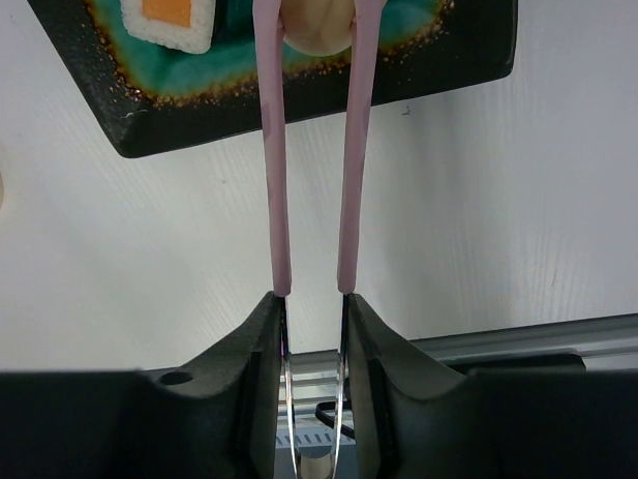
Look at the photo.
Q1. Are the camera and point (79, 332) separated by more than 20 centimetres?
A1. yes

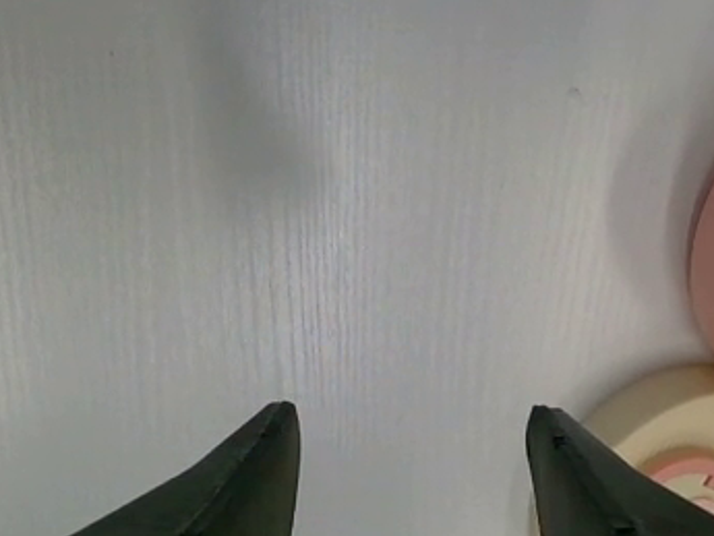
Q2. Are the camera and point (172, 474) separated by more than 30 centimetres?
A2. no

